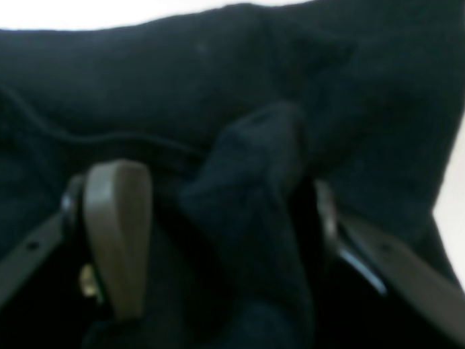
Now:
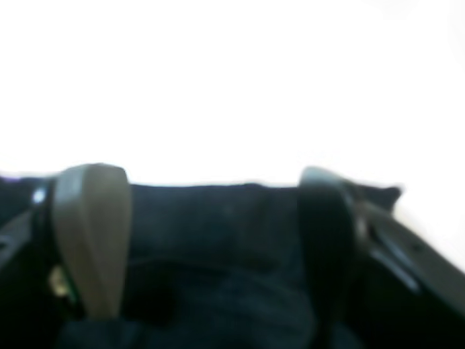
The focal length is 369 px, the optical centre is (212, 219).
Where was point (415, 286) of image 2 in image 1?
on the gripper
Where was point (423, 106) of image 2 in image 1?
out of view
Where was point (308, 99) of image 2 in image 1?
out of view
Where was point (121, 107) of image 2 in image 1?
out of view
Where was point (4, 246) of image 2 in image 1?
on the gripper
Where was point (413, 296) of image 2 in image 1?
on the gripper
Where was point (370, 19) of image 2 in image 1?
out of view
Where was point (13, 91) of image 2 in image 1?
out of view
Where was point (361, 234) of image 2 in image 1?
on the gripper
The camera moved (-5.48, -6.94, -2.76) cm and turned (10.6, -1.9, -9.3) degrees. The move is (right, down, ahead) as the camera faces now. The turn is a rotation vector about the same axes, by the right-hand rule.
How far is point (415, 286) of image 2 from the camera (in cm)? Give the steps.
Same point in image 1: it moves with the camera, so can't triangulate
Estimated depth ~ 6.6 cm
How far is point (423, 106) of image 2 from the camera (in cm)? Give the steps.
Same point in image 1: out of view, so can't triangulate
Estimated depth ~ 20.0 cm
